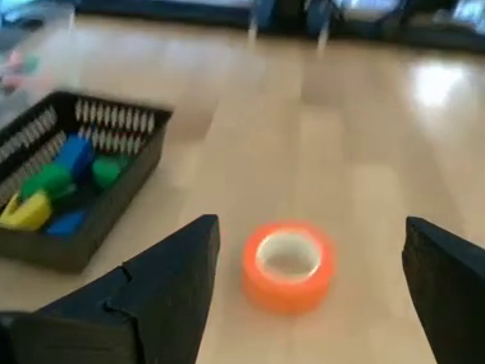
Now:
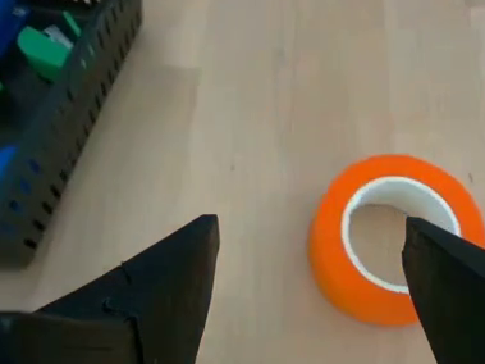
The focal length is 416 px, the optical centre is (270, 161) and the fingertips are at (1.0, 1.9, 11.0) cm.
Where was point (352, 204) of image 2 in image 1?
[263, 243]
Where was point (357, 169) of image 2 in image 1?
[268, 227]
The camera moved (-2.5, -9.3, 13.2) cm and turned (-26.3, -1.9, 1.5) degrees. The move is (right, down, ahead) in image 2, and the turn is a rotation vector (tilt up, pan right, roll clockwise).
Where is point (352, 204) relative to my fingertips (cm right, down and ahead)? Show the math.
Match in image 1: (263, 243)
Lens distortion: small
With the camera's turn undone = (263, 243) rotated by (26.3, 1.9, -1.5) degrees = (277, 48)
Shift in y = 48 - 204 = -156 px
Pixels from centre = 48 - 161 = -113 px
Depth = (focal length * move down - pixels from centre * move ahead) / shift = (416 * (-9.3) - (-113) * 13.2) / (-156) = (-3868.8 - (-1491.6)) / (-156) = -2377.2 / (-156) = 15.2 cm
Right of the camera = (x - centre x) * depth / focal length = (352 - 270) * 15.2 / 416 = 3.0 cm
Down from the camera = (y - centre y) * depth / focal length = (204 - 161) * 15.2 / 416 = 1.6 cm
From the fingertips = (right, down, depth) - fingertips = (3.0, 1.6, 15.2) - (1.0, 1.9, 11.0) = (2.0, -0.3, 4.2) cm
If I closed now, would that point be between the fingertips? no
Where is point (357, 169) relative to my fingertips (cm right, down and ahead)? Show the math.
Match in image 1: (268, 227)
Lens distortion: small
With the camera's turn undone = (268, 227) rotated by (26.3, 1.9, -1.5) degrees = (281, 31)
Shift in y = 31 - 169 = -138 px
Pixels from centre = 31 - 161 = -130 px
Depth = (focal length * move down - pixels from centre * move ahead) / shift = (416 * (-9.3) - (-130) * 13.2) / (-138) = (-3868.8 - (-1716)) / (-138) = -2152.8 / (-138) = 15.6 cm
Right of the camera = (x - centre x) * depth / focal length = (357 - 270) * 15.6 / 416 = 3.3 cm
Down from the camera = (y - centre y) * depth / focal length = (169 - 161) * 15.6 / 416 = 0.3 cm
From the fingertips = (right, down, depth) - fingertips = (3.3, 0.3, 15.6) - (1.0, 1.9, 11.0) = (2.3, -1.6, 4.6) cm
If I closed now, would that point be between the fingertips? no
